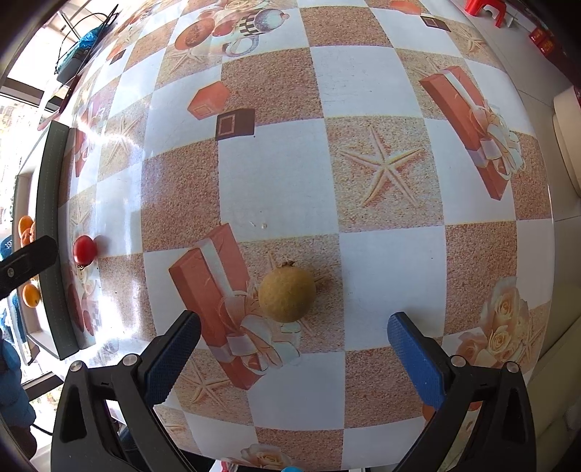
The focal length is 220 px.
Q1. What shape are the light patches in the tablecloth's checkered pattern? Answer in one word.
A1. Square

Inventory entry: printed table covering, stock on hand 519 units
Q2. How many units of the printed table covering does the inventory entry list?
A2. 519 units

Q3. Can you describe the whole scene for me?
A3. A black gripper is held over a table with a checkered, printed covering in white and tan. A round tan fruit-like item sits near the middle, and a small red round item lies to the left. At the left edge is a dark-rimmed tray with some orange items in it.

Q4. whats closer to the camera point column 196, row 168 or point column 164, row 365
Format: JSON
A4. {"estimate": "point column 164, row 365"}

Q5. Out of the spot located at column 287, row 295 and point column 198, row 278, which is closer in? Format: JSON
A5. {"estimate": "spot located at column 287, row 295"}

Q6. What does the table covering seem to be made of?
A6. It seems to be made of shiny plastic or vinyl.

